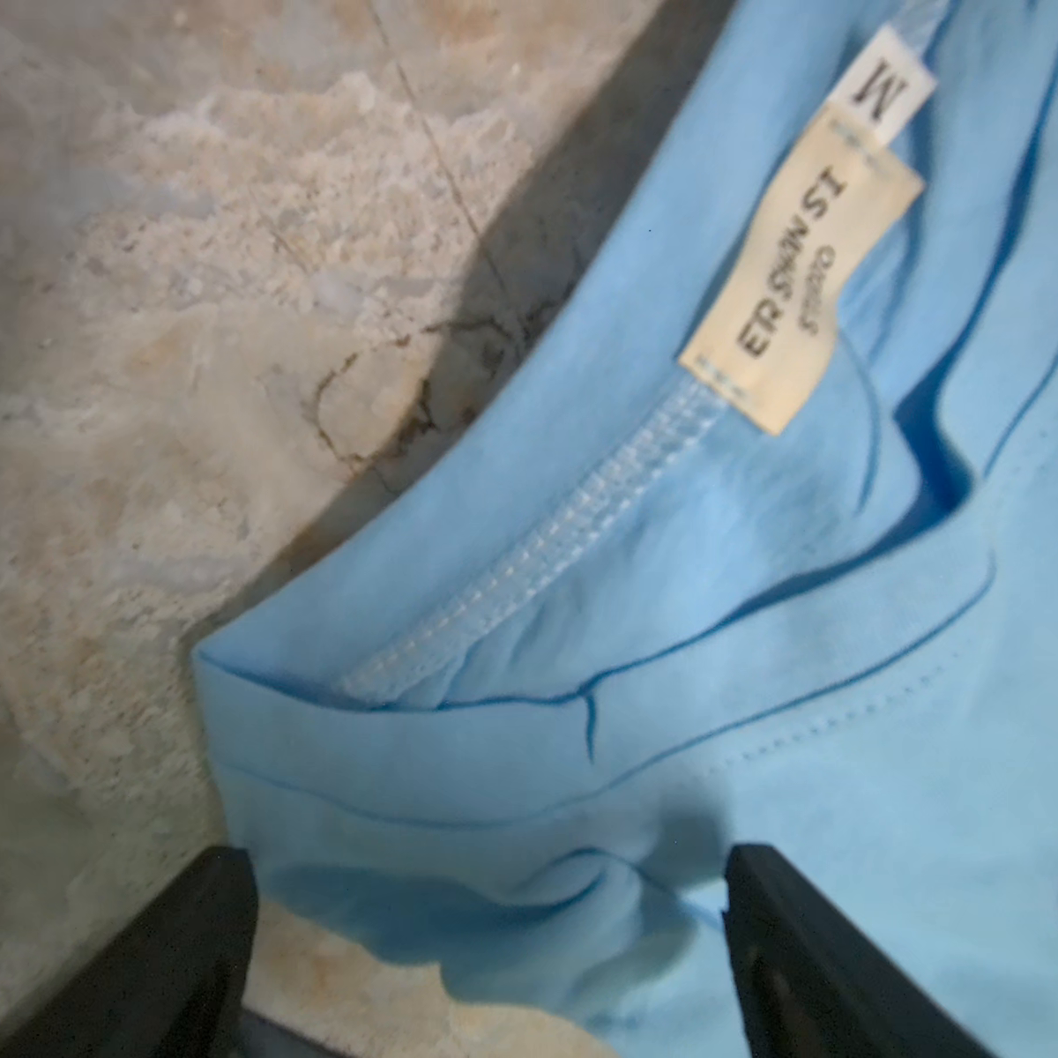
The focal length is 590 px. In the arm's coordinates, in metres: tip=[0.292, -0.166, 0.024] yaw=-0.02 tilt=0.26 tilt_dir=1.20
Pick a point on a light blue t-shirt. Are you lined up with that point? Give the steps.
Light blue t-shirt: pixel (942, 641)
Going straight down, the gripper lands at: (488, 844)
Offset right in the picture ≈ 0.069 m
Offset up in the picture ≈ 0.034 m
Picture right, in the arm's axes = (cos(yaw), sin(yaw)) = (cos(-0.02), sin(-0.02)) = (1.000, -0.020)
Picture up, in the arm's axes = (-sin(yaw), cos(yaw)) = (0.020, 1.000)
Move = offset right × picture right + offset up × picture up = 0.069 × (1.000, -0.020) + 0.034 × (0.020, 1.000) = (0.070, 0.033) m
New position = tip + move = (0.292, -0.166) + (0.070, 0.033) = (0.362, -0.133) m
Length of the move = √(0.070² + 0.033²) = 0.077 m
Lined up (within 0.02 m)? 0.077 ≥ 0.02, so no
